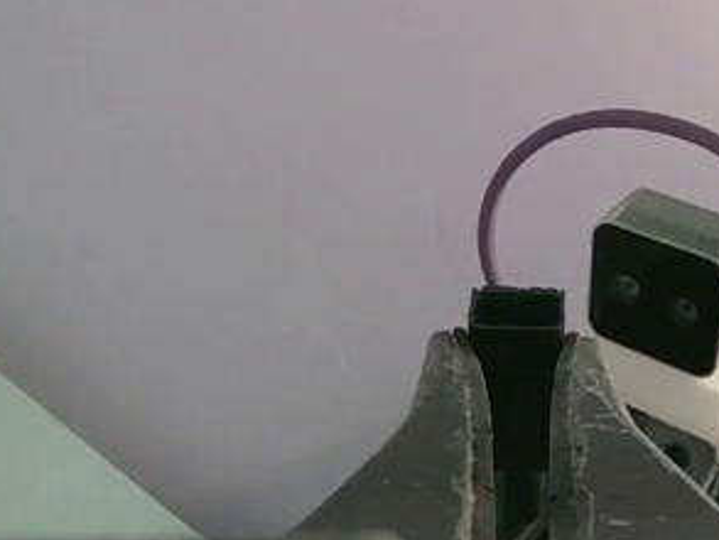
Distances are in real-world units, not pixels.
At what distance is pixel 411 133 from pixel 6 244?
0.338 meters

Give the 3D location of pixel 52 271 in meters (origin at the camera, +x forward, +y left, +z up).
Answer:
(0.901, 0.240, 0.000)

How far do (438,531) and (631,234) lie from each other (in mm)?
203

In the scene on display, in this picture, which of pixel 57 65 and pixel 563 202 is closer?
pixel 563 202

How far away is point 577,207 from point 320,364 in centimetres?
24.2

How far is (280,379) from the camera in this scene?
0.877 metres

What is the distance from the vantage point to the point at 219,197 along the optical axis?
874 millimetres

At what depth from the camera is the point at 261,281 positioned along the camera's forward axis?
2.865 ft

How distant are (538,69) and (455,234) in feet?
0.481

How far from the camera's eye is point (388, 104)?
84.5 centimetres

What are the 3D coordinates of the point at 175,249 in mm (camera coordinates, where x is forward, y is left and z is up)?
(883, 142, 18)

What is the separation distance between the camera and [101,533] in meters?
0.766

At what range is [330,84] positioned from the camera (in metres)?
0.851

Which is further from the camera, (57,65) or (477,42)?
(57,65)

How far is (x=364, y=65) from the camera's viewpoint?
0.845 metres

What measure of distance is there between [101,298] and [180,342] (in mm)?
72

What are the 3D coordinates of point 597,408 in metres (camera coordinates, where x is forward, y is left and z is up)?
(0.109, -0.025, -0.015)

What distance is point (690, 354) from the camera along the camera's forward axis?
0.909 feet

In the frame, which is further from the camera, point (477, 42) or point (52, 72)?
point (52, 72)

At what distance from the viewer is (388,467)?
0.319 ft

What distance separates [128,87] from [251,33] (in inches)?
4.22
